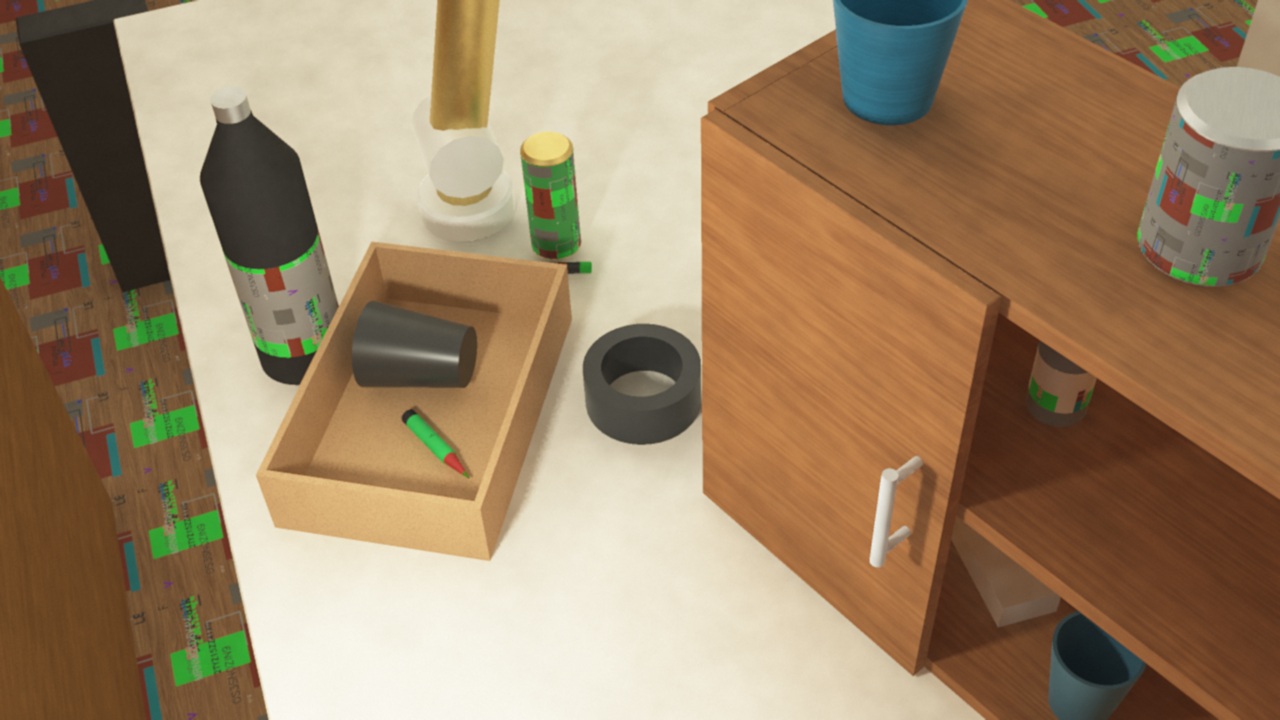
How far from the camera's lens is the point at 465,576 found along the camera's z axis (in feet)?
4.072

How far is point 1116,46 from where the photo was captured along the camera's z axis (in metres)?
3.242

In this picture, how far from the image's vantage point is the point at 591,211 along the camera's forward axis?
5.121 ft

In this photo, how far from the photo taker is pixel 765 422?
1133mm

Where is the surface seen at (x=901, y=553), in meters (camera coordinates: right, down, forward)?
(0.195, 0.144, 1.072)

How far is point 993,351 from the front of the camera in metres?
1.102

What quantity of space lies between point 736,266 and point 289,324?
0.494 metres

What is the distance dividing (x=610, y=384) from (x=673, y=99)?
1.490 feet

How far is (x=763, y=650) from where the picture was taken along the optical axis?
1.181 meters

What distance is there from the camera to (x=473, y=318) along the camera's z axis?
1.451 metres

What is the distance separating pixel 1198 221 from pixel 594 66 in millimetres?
1032

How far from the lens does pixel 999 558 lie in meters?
1.183

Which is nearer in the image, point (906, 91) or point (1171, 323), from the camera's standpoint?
point (1171, 323)

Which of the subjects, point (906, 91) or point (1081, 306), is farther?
point (906, 91)

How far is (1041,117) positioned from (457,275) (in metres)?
0.648

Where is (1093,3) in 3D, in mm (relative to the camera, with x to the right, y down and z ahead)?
(1058, -832, 3360)

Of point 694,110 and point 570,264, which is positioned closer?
point 570,264

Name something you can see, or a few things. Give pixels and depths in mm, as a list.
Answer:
- marker (432, 441): 1323 mm
